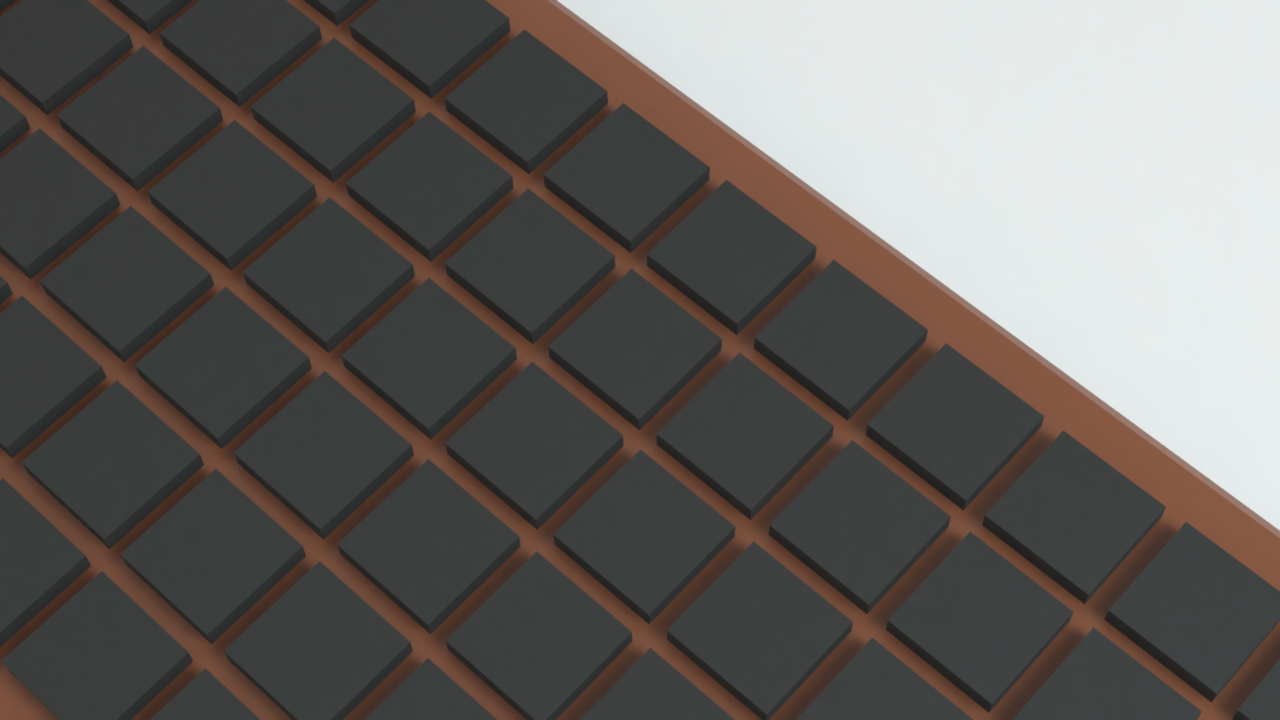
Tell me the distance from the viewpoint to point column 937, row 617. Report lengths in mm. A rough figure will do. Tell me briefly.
Close to 273 mm.
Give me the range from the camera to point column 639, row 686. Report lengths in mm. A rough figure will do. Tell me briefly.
About 269 mm from the camera.
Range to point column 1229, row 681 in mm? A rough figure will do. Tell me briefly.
Close to 272 mm.
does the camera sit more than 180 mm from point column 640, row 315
yep
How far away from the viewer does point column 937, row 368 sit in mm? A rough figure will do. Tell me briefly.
Point column 937, row 368 sits about 290 mm away.
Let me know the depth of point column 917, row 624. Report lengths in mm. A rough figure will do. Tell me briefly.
About 273 mm.
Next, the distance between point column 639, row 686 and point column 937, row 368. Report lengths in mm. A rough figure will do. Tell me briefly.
They're about 58 mm apart.
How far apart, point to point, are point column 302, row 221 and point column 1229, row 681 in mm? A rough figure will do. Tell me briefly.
My estimate is 134 mm.
